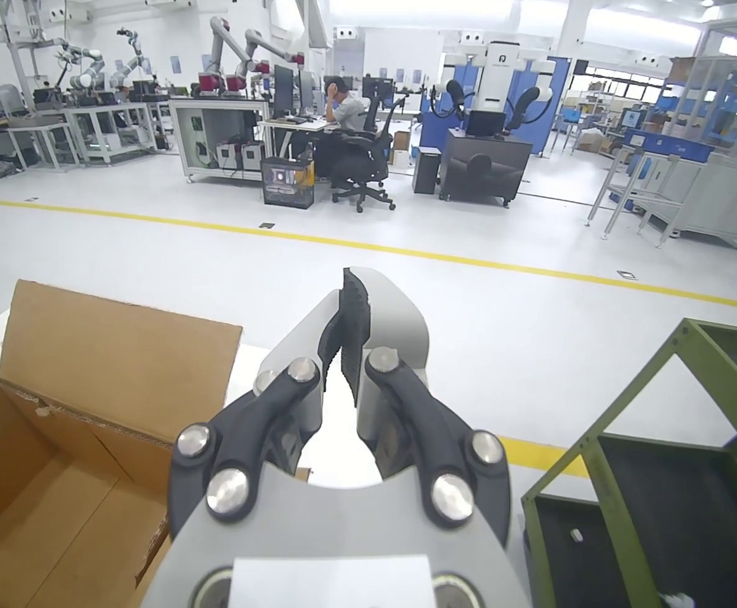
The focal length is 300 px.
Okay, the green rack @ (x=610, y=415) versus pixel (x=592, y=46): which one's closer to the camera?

the green rack @ (x=610, y=415)

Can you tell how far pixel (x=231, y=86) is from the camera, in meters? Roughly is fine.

3.2m

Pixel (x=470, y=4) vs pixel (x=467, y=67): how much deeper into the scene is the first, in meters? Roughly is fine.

1.2m

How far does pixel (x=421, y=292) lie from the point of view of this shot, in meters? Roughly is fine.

1.8m

